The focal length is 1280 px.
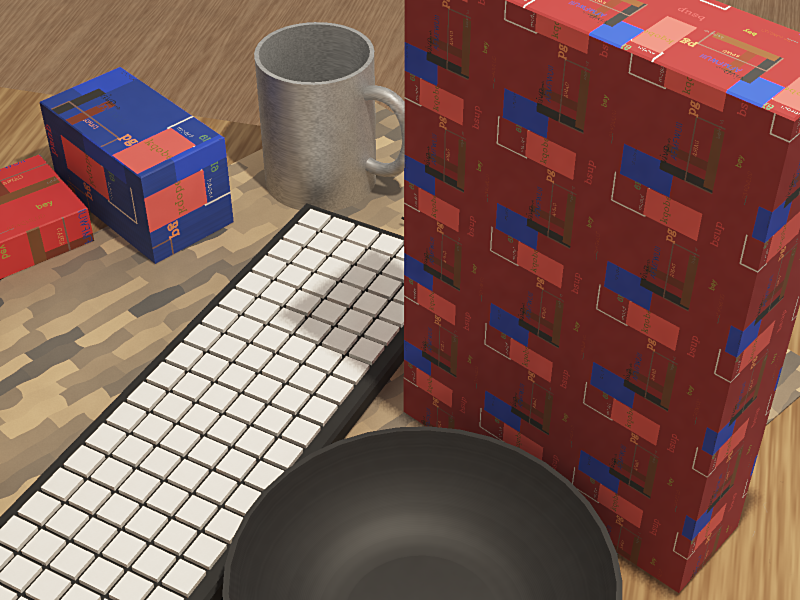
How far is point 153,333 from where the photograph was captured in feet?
2.666

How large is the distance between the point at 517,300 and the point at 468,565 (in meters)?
0.147

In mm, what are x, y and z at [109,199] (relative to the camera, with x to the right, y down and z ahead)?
(-198, -68, 869)

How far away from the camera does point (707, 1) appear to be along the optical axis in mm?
534

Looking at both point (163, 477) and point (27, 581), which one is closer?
point (27, 581)

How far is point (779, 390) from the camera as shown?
0.775 m

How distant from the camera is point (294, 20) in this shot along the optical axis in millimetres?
2922

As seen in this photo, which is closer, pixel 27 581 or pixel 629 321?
pixel 629 321

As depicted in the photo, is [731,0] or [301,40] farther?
[731,0]

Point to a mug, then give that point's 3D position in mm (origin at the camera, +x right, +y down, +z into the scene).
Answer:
(321,116), at (-53, -123, 853)

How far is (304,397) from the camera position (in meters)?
0.747

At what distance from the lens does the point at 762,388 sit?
0.605m

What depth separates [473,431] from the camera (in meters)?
0.720

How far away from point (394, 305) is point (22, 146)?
349 mm

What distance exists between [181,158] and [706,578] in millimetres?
418

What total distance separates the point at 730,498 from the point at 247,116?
2.088 m

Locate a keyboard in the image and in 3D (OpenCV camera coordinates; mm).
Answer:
[215, 422], at (-107, 71, 736)

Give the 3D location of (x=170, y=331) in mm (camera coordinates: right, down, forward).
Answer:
(-146, 20, 814)

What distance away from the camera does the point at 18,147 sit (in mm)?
969
